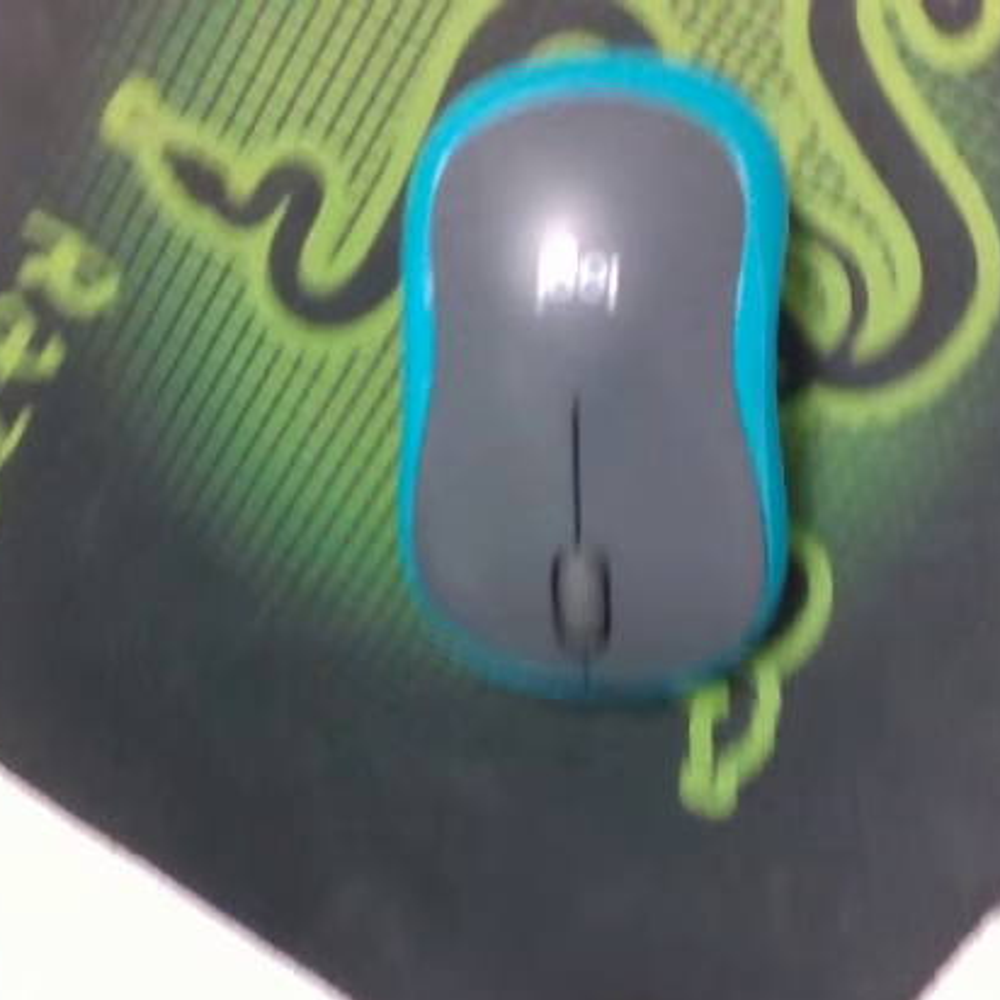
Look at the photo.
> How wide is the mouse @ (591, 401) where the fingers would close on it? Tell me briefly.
About 54 millimetres.
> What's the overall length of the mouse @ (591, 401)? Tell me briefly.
Roughly 95 millimetres at its longest.
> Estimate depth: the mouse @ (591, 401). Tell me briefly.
Around 210 millimetres.
